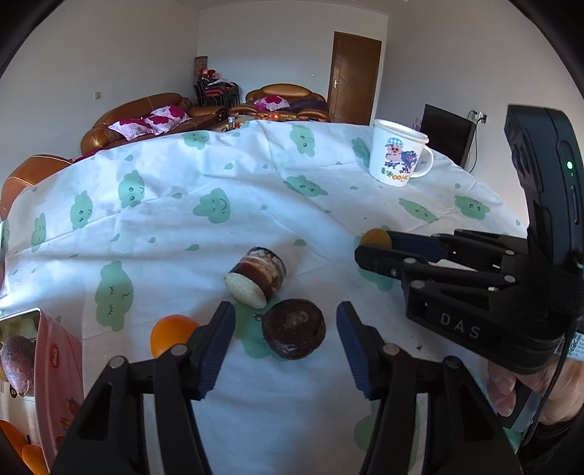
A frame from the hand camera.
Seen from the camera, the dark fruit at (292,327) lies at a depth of 12.2 cm.
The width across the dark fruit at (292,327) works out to 3.6 cm.
